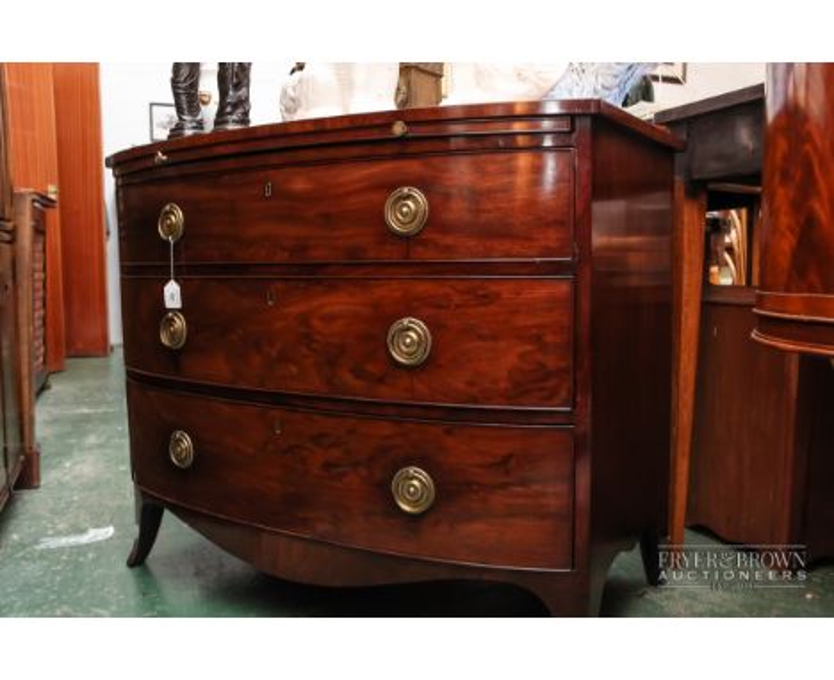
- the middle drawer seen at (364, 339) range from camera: 2.00 meters.
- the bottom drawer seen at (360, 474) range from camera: 2.03 meters.
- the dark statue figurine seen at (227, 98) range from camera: 2.43 meters.
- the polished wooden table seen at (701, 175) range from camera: 2.43 meters.
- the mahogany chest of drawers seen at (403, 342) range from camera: 1.96 meters.
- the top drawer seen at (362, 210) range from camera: 1.97 meters.
